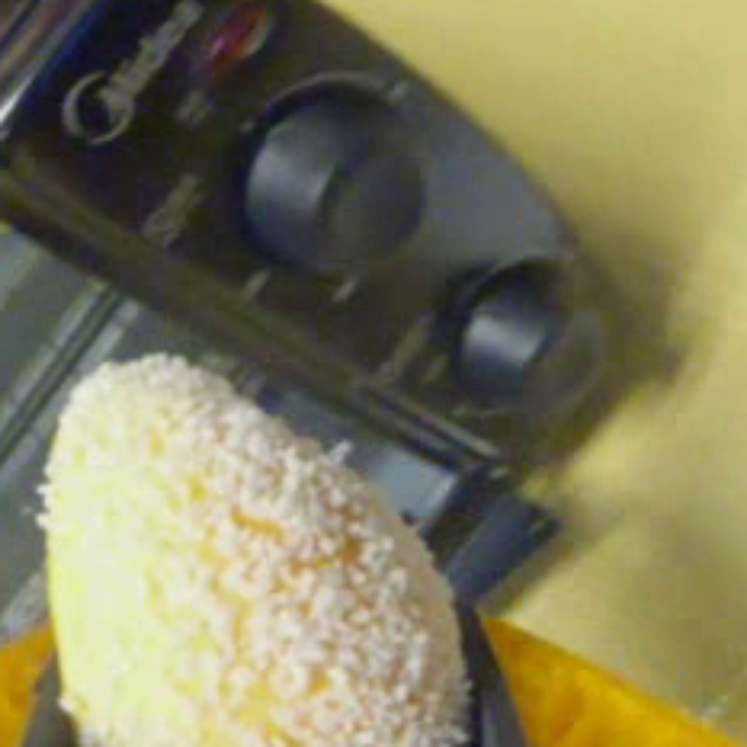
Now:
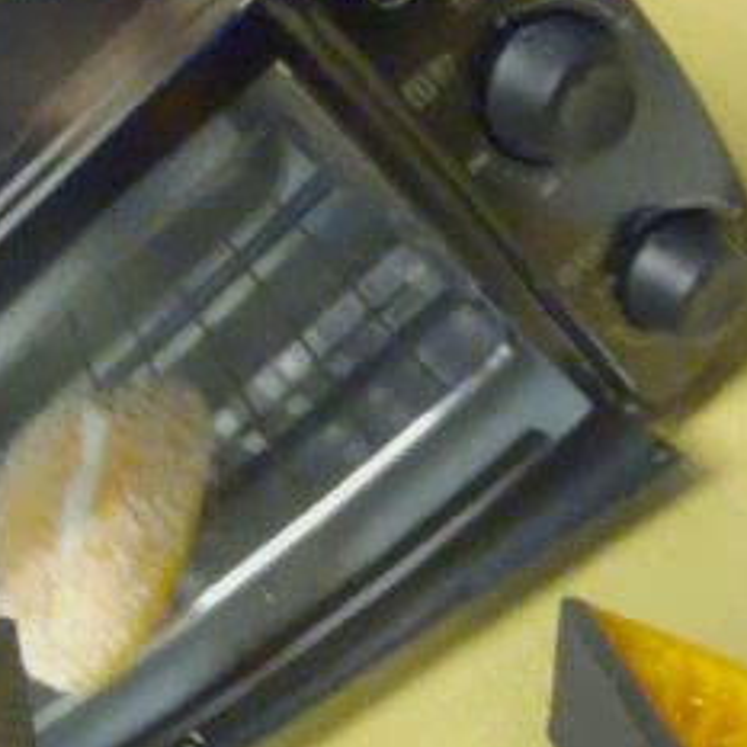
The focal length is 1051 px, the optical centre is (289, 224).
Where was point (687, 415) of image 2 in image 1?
[565, 461]
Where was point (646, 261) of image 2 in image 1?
[478, 332]
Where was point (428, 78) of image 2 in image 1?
[171, 209]
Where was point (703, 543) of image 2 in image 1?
[606, 595]
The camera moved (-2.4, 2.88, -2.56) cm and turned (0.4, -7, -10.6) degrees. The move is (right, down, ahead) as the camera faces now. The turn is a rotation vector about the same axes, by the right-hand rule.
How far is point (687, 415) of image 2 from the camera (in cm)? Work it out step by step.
Same point in image 1: (565, 461)
Lens distortion: too large to triangulate
Depth ≈ 29.6 cm
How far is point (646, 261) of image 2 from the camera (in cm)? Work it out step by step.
Same point in image 1: (478, 332)
Lens distortion: too large to triangulate
Depth ≈ 24.4 cm
